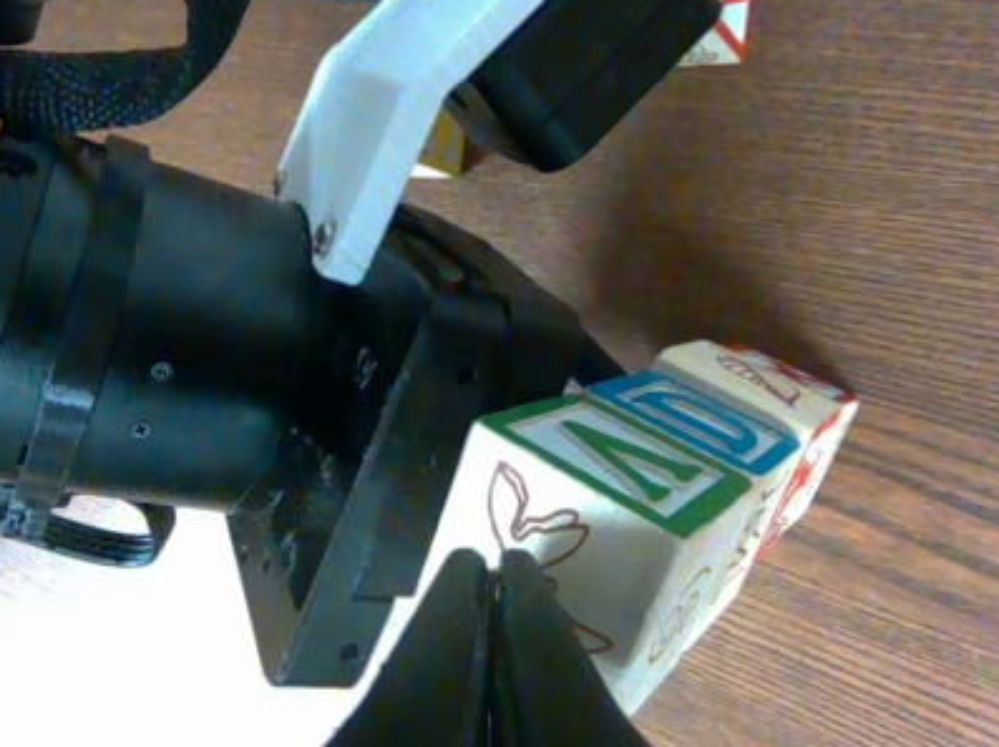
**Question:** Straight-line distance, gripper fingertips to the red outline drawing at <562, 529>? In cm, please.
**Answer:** The gap from the gripper tips to the red outline drawing at <562, 529> is around 1.1 cm.

